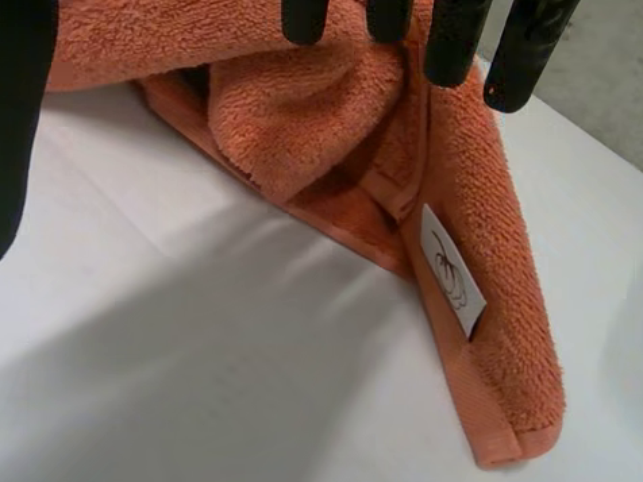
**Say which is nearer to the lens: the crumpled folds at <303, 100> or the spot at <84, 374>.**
the spot at <84, 374>

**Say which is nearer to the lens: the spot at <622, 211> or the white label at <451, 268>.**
the white label at <451, 268>

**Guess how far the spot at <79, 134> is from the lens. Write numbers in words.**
twenty-three centimetres

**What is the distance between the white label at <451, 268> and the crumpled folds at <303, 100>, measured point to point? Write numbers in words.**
nine centimetres

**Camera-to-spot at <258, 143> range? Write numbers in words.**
twenty-three centimetres

